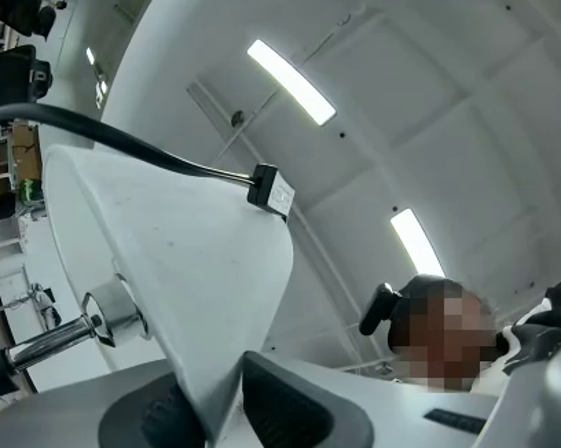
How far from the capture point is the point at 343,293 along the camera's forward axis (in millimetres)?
2711

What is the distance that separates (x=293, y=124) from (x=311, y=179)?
0.778 metres

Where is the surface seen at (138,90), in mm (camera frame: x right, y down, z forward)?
(-2061, -2196, 2502)

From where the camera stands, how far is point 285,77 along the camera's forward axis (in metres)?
1.813

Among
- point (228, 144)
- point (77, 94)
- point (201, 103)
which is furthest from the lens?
point (77, 94)

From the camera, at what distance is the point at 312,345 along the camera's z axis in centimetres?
300.5

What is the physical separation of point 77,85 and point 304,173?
689.0 centimetres

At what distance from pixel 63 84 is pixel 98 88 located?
176.4 cm

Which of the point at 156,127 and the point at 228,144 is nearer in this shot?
the point at 228,144

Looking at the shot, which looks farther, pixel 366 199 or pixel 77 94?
pixel 77 94

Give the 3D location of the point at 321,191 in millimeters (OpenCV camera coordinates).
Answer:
(525, -416, 2749)

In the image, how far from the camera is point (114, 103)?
2.385m

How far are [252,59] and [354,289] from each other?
11.610 feet

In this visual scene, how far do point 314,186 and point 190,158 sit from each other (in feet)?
6.919

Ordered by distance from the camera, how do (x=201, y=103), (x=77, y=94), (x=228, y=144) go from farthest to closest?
(x=77, y=94) → (x=201, y=103) → (x=228, y=144)

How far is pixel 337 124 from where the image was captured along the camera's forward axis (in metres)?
2.560

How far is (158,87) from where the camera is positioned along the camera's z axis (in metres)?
2.722

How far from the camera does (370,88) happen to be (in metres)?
2.344

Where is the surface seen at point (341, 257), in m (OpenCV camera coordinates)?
(0.810, 0.429, 2.753)

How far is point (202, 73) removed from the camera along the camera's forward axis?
9.892 feet

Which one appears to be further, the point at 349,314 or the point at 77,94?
the point at 77,94

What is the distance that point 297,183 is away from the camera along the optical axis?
2.849m

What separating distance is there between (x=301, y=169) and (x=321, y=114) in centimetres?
105.5
